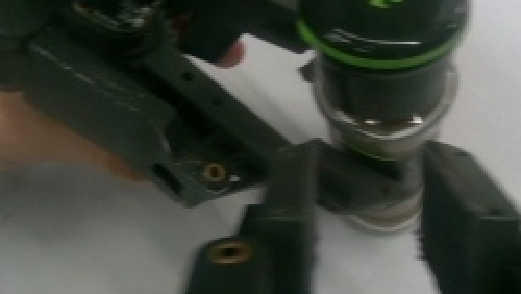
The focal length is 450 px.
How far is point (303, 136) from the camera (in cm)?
21.7
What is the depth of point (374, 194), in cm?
14.0
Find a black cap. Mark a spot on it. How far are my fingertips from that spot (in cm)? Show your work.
Where the fingertips would meet: pixel (364, 180), depth ≈ 11.2 cm
Black cap: pixel (382, 21), depth ≈ 10.1 cm
Forward = object depth - fingertip depth = 10.1 - 11.2 = -1.1 cm
Right of the fingertips ≈ 0.3 cm
Down from the fingertips ≈ -3.6 cm
Distance = √(forward² + right² + down²) = √((-1.1)² + 0.3² + (-3.6)²) = 3.8 cm
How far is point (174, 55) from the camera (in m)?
0.116
